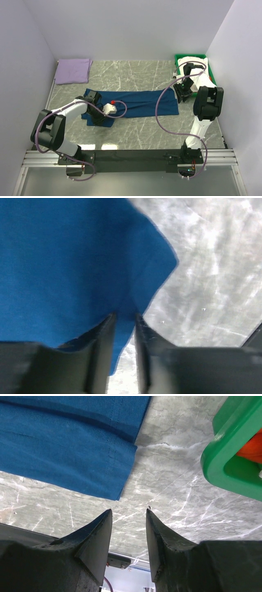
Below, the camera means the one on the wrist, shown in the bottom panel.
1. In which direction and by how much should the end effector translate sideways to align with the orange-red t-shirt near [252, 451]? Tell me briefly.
Measured left/right from the fingertips, the orange-red t-shirt near [252, 451] sits 8.0 cm right.
